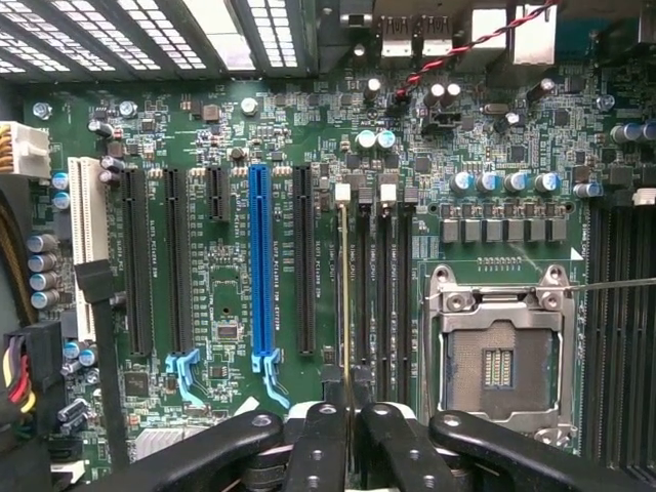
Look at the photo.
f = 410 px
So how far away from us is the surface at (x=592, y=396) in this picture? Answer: 200mm.
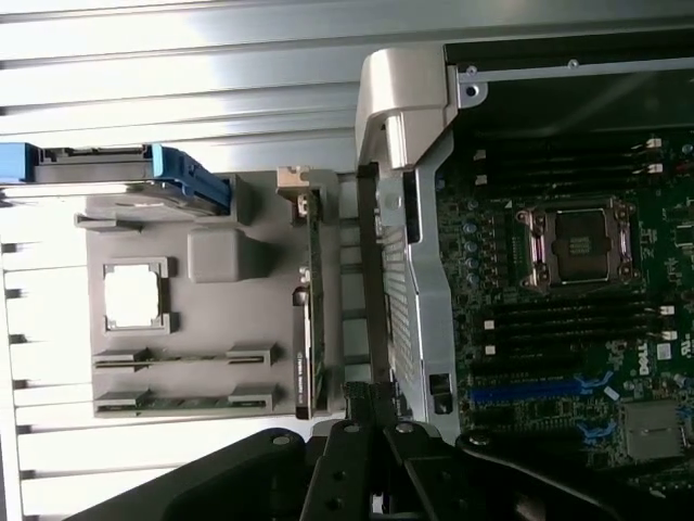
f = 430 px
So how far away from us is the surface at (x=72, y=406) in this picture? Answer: 371mm.
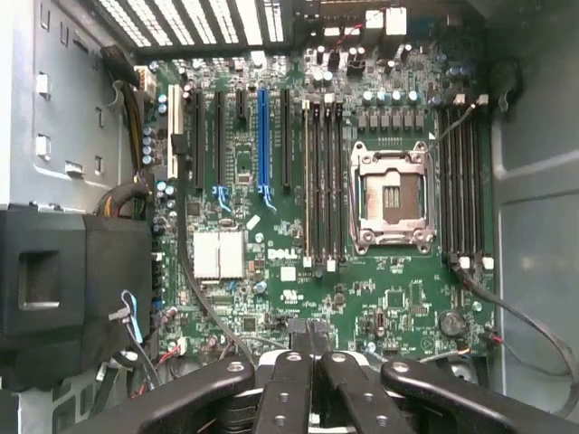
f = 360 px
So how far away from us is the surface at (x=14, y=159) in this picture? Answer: 194mm.
